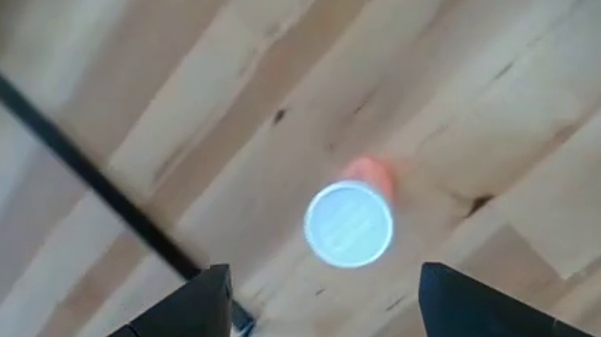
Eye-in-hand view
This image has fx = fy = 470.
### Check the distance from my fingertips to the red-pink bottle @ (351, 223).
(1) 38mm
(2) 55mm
1

